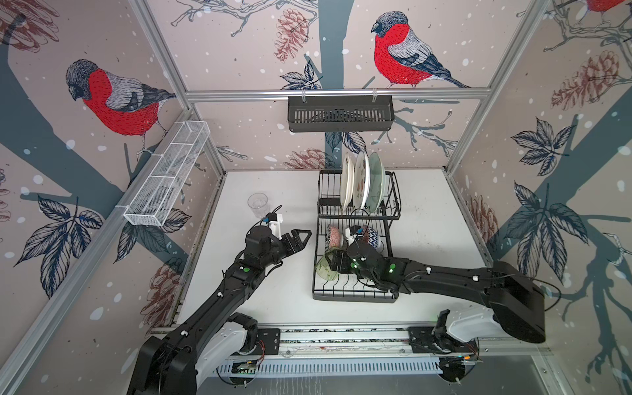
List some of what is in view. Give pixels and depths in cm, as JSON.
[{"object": "clear plastic cup", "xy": [259, 202], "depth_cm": 106.7}, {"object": "white patterned plate", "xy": [362, 194], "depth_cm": 69.0}, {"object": "black wire dish rack", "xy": [361, 206], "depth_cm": 71.7}, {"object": "pink floral bowl", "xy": [335, 234], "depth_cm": 86.7}, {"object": "pale green plate", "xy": [377, 192], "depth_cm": 70.6}, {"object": "cream plate", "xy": [347, 182], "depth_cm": 69.4}]
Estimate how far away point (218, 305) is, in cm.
50.6
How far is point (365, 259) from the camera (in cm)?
61.0
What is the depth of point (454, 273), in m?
0.511
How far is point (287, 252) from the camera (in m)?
0.724
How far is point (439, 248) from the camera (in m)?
0.952
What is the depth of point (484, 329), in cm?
53.2
